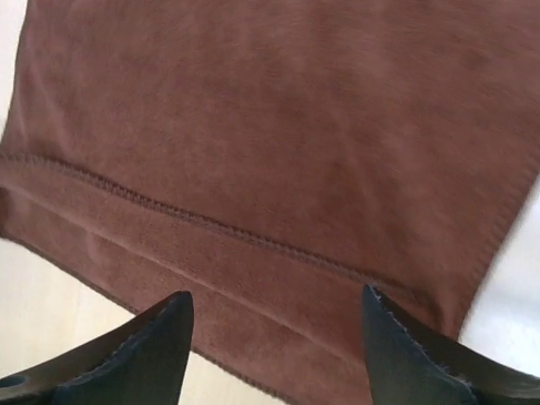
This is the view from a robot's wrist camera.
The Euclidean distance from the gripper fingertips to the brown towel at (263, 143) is 100 mm.
